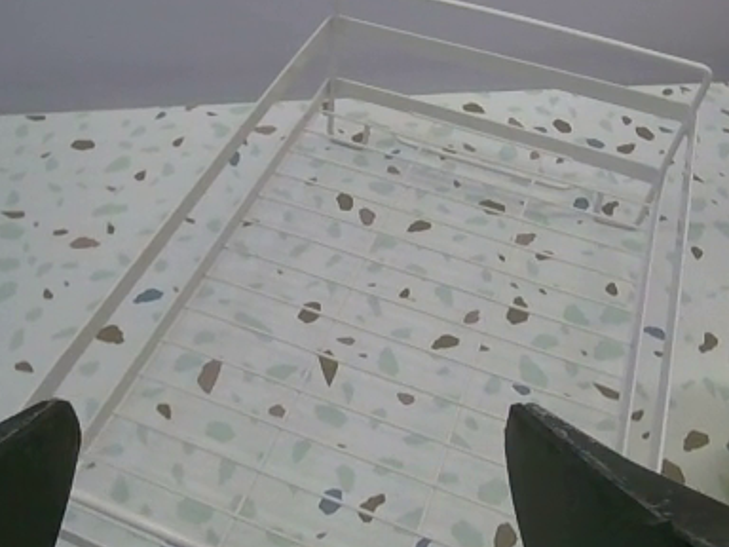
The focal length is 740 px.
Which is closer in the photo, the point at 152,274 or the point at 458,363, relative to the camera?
the point at 458,363

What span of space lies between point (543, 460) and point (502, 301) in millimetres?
392

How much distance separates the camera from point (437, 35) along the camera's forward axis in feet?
2.174

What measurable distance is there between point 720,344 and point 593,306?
85 millimetres

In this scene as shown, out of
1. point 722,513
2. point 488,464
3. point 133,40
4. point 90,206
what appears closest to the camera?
point 722,513

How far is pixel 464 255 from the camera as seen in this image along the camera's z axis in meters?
0.540

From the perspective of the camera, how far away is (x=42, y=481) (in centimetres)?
12.7

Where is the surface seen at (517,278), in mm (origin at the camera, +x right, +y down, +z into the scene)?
(107, 4, 527)

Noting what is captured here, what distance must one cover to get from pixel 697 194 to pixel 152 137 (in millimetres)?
442

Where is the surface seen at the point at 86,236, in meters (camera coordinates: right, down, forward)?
(-0.202, -0.027, 0.528)

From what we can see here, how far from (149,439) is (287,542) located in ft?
0.336

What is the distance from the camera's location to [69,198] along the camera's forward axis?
1.816ft

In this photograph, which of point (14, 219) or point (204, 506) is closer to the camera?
point (204, 506)

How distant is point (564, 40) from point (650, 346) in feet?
1.054

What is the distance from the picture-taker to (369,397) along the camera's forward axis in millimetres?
452

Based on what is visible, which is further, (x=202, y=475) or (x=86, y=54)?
(x=86, y=54)

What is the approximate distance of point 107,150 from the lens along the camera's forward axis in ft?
1.945

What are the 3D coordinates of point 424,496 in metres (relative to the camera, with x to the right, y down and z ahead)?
(0.033, 0.125, 0.411)

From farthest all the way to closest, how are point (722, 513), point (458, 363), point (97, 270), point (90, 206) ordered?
1. point (90, 206)
2. point (97, 270)
3. point (458, 363)
4. point (722, 513)

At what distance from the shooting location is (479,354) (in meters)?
0.481

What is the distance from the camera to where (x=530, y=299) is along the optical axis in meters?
0.515

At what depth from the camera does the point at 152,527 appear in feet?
1.272

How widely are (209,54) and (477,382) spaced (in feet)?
1.239
